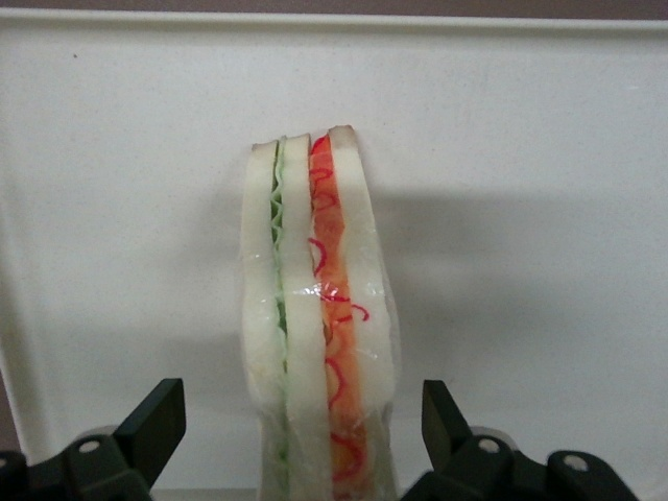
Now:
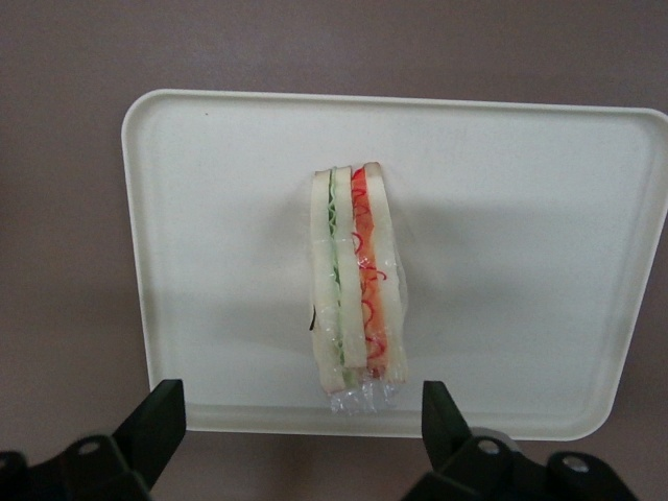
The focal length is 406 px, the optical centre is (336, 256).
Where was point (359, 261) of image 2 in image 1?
[321, 288]
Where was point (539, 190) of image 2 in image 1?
[599, 164]
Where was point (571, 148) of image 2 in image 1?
[652, 96]
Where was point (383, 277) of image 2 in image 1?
[363, 315]
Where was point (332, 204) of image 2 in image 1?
[277, 193]
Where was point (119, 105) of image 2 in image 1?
out of view
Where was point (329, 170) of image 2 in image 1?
[275, 142]
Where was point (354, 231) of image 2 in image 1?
[312, 236]
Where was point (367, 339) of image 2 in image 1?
[333, 437]
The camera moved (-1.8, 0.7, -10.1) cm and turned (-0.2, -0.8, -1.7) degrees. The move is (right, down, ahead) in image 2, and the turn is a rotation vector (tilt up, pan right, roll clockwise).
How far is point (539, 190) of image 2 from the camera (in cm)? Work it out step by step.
Same point in image 1: (599, 164)
Lens distortion: small
Without the rotation = (599, 164) rotated by (0.2, 0.8, 1.7) degrees = (610, 170)
Parallax in x = 610 − 539 = 71 px
Pixels from centre = 610 − 336 = 274 px
Depth = (focal length × move right − pixels from centre × move ahead) / parallax = (406 × (-1.8) − 274 × (-10.1)) / 71 = (-730.8 − (-2767.4)) / 71 = 2036.6 / 71 = 28.7 cm
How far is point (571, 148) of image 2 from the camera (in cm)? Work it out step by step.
Same point in image 1: (652, 96)
Lens distortion: small
Without the rotation = (652, 96) rotated by (0.2, 0.8, 1.7) degrees = (666, 102)
Parallax in x = 666 − 571 = 95 px
Pixels from centre = 666 − 336 = 330 px
Depth = (focal length × move right − pixels from centre × move ahead) / parallax = (406 × (-1.8) − 330 × (-10.1)) / 95 = (-730.8 − (-3333)) / 95 = 2602.2 / 95 = 27.4 cm
